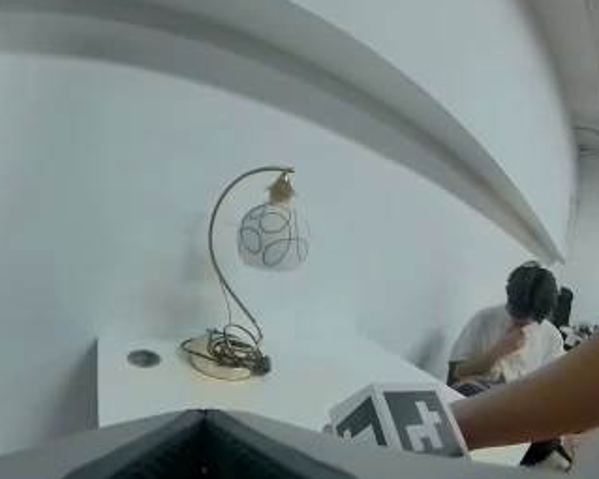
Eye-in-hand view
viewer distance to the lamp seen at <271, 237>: 475 mm
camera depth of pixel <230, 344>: 566 mm
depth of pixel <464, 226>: 1428 mm
